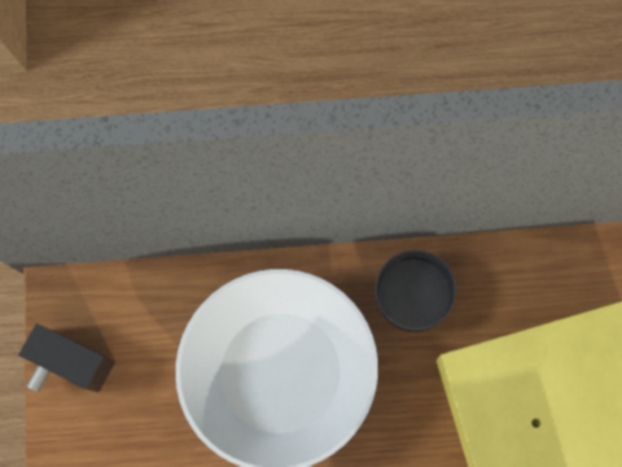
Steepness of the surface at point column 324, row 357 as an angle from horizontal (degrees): 0°
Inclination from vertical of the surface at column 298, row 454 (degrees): 34°
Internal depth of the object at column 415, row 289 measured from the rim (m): 0.03 m
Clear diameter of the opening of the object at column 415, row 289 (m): 0.07 m
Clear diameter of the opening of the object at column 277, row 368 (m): 0.17 m
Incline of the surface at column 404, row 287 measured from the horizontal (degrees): 0°
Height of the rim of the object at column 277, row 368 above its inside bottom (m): 0.04 m
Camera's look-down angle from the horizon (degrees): 77°
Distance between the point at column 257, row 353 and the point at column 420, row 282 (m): 0.17 m
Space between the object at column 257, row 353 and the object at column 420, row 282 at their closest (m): 0.03 m
